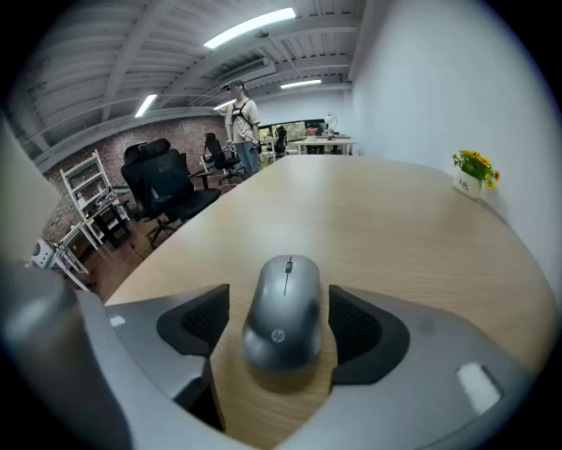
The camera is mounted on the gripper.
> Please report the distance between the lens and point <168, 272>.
164 millimetres
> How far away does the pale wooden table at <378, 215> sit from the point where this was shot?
212 millimetres
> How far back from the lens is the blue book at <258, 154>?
no blue book in view
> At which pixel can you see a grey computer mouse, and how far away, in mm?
<283, 308>, 81 millimetres
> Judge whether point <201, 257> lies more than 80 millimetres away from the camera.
yes
